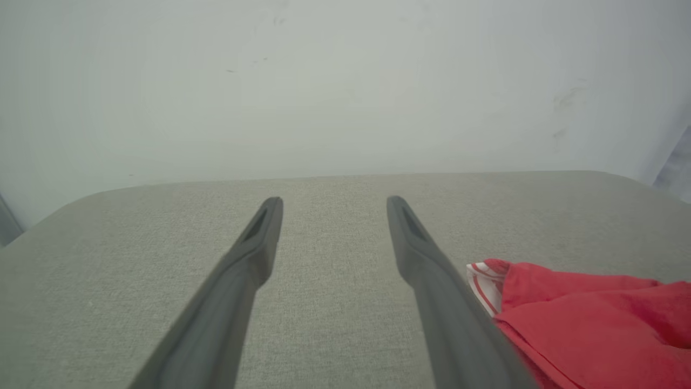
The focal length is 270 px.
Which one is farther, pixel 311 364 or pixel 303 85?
pixel 303 85

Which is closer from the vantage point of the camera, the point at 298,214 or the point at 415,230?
the point at 415,230

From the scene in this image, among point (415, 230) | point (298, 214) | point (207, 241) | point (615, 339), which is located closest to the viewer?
point (415, 230)

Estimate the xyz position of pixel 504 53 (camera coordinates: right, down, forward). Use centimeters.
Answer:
(37.4, -31.1, 60.3)

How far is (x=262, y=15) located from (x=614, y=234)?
2.217ft

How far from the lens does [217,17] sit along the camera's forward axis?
0.498 metres

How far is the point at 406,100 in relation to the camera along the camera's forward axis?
0.624m

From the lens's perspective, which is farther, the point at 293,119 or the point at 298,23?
the point at 293,119

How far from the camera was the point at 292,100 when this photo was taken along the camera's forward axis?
59.0 centimetres

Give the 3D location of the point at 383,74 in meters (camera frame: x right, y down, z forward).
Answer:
(0.087, -0.252, 0.589)

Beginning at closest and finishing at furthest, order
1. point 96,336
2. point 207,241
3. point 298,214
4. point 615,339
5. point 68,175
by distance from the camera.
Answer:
1. point 615,339
2. point 96,336
3. point 207,241
4. point 298,214
5. point 68,175

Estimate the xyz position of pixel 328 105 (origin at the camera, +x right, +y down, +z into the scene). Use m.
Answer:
(-0.037, -0.186, 0.605)

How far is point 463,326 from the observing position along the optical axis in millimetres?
58

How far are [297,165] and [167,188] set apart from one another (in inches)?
11.77

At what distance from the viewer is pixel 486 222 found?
13.64 inches

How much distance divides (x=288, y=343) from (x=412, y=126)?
22.49 inches

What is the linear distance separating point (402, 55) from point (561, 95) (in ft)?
1.495

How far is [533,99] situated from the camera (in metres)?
0.668

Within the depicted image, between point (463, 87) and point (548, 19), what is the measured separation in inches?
9.44

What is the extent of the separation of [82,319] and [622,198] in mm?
743

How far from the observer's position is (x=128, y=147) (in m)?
0.589

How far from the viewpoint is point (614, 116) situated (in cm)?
72.3

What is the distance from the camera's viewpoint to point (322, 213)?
356 millimetres
